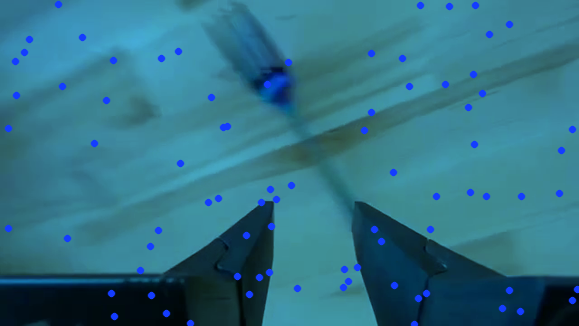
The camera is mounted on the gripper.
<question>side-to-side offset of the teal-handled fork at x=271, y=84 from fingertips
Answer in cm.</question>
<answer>Left 2.1 cm.</answer>
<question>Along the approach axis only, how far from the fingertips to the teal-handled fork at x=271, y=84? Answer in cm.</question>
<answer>~7.2 cm.</answer>
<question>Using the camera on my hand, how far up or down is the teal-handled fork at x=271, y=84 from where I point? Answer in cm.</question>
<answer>Up 4.2 cm.</answer>
